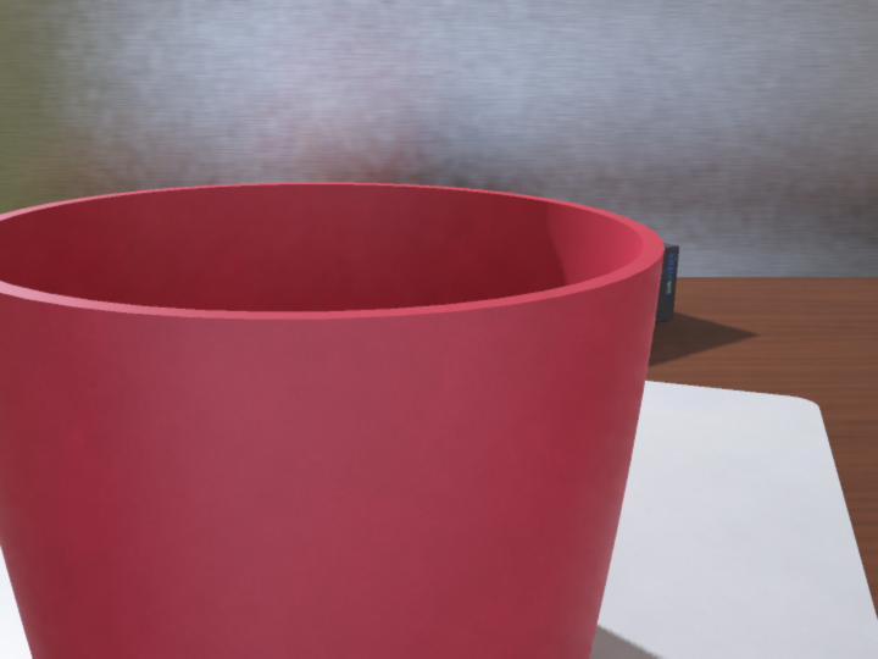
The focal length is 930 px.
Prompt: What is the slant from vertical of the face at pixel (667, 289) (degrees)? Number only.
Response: 0

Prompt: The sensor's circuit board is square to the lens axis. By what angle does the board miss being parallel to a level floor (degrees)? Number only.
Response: 74

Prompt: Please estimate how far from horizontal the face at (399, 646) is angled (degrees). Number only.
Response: 84

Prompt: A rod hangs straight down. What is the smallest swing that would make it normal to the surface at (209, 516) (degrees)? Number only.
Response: 85

